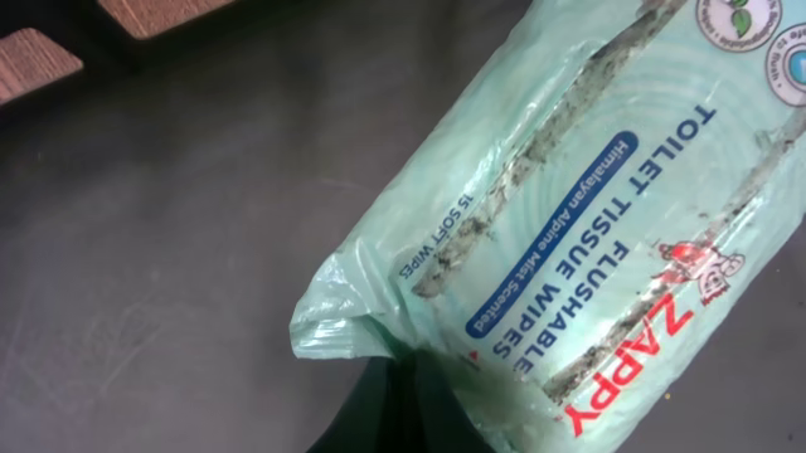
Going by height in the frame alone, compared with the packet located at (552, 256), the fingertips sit lower.
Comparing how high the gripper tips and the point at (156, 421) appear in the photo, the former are higher.
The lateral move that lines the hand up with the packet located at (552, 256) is 3.0 cm right.
